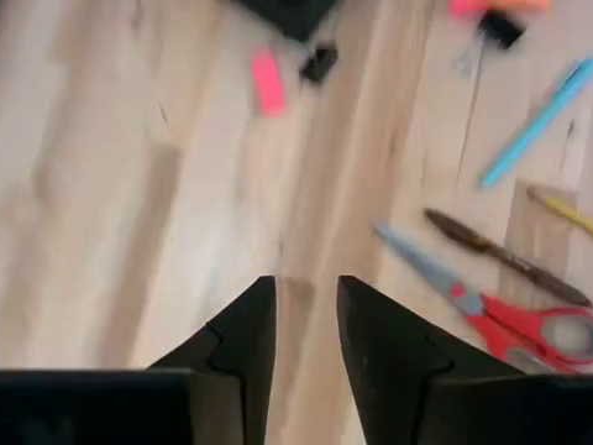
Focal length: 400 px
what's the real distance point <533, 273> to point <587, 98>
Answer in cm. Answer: approximately 14.6 cm
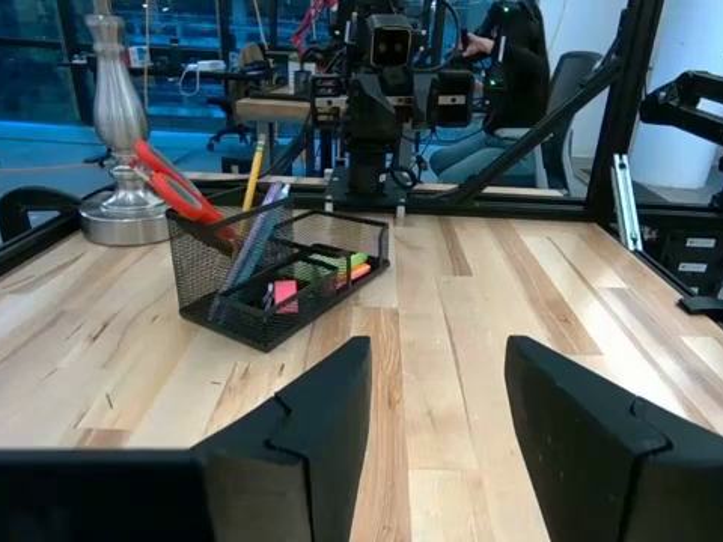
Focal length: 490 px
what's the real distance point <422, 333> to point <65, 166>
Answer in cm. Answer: approximately 379.8 cm
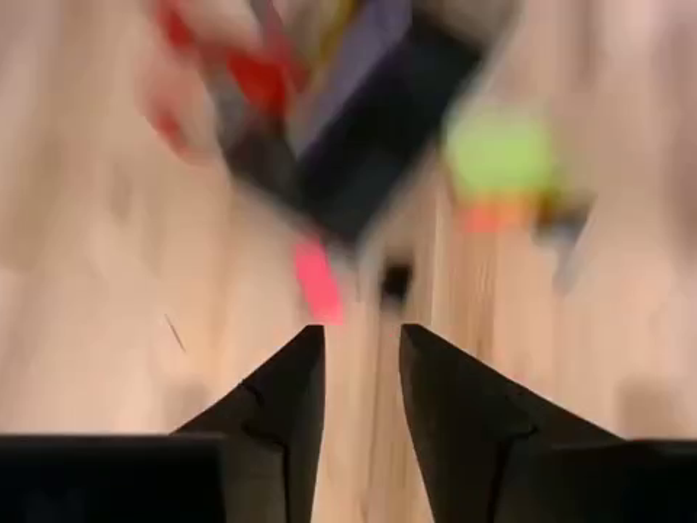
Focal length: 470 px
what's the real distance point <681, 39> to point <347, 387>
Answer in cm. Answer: approximately 42.9 cm
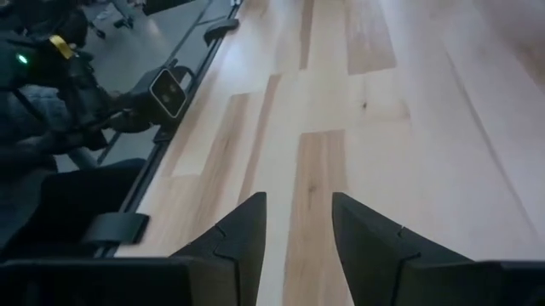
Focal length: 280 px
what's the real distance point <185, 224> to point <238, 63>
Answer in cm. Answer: approximately 23.9 cm
